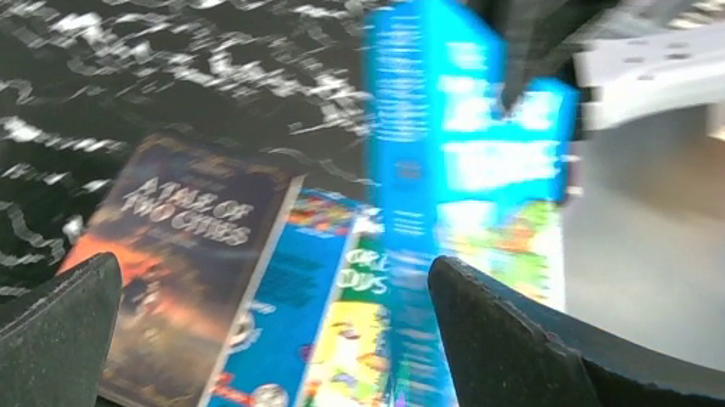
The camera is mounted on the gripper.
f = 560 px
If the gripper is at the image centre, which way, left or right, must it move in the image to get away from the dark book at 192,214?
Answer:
right
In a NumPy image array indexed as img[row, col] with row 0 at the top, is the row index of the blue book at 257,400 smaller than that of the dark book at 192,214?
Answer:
no
